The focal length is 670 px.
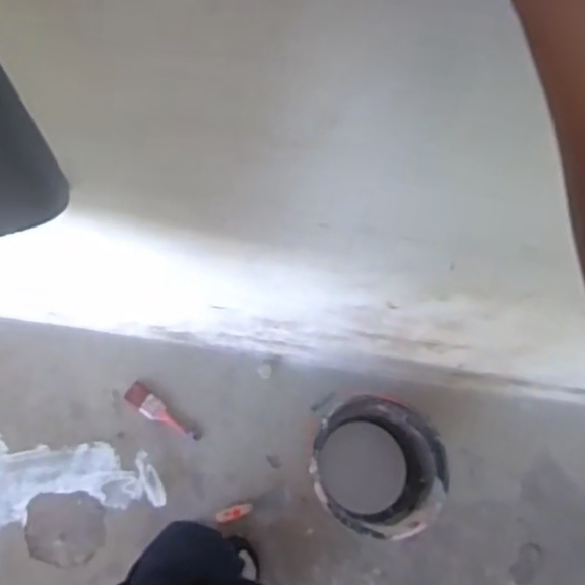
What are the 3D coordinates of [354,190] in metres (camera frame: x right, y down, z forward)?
(0.072, -0.121, 0.800)

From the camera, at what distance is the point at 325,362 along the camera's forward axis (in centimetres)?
156.0

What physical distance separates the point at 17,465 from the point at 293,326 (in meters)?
0.693

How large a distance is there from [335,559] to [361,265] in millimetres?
777

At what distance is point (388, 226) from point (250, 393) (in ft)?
2.547

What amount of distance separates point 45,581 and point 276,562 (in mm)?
494

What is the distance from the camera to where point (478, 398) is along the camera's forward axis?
5.105ft

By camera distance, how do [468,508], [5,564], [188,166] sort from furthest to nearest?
[468,508], [5,564], [188,166]

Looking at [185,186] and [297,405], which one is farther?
[297,405]

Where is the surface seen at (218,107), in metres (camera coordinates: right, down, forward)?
(-0.073, -0.182, 0.643)

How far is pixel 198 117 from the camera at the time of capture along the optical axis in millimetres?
661

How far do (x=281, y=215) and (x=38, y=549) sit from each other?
100.7cm

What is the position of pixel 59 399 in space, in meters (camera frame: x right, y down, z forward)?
(-0.542, 0.249, 1.520)

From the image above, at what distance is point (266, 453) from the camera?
1.549 metres

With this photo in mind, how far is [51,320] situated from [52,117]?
95.7 centimetres

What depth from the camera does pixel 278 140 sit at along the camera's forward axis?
2.298 ft

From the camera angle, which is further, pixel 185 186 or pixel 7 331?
pixel 7 331

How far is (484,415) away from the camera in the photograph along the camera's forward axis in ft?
5.100

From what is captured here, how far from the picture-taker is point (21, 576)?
140.6 cm

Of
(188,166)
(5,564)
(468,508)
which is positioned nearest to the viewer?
(188,166)

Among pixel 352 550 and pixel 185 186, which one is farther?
pixel 352 550

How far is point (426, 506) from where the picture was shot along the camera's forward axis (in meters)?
1.411

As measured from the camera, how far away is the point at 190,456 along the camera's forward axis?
1.496 meters
